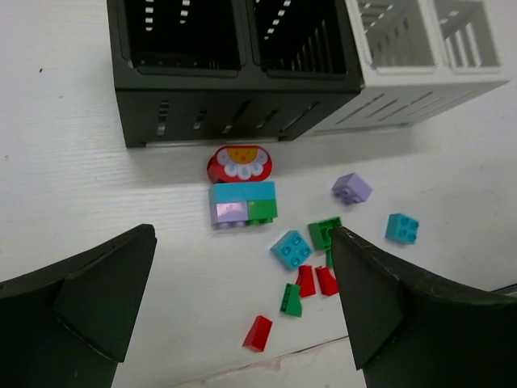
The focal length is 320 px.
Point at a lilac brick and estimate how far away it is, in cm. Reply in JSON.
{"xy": [350, 189], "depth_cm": 36.4}
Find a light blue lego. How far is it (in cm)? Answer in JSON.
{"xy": [292, 248], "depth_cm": 34.2}
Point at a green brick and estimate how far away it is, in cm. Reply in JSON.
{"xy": [320, 229], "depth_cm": 36.2}
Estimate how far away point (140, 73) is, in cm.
20.3
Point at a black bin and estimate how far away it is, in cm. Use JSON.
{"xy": [176, 52], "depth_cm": 33.6}
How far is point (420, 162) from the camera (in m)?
0.44
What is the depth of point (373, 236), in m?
0.40
